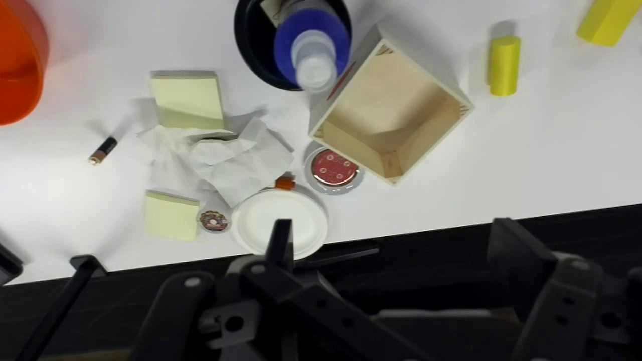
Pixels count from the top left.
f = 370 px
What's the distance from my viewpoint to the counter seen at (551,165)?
0.530 m.
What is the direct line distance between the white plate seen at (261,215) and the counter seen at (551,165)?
0.436 m.
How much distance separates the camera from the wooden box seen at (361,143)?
0.500 m.
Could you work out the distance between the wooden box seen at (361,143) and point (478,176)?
0.186 m.
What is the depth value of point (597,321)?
0.093 m.
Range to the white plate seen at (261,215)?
0.578 m.
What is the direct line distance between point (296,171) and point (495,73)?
0.283 m.
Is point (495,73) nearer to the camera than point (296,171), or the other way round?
Point (495,73).
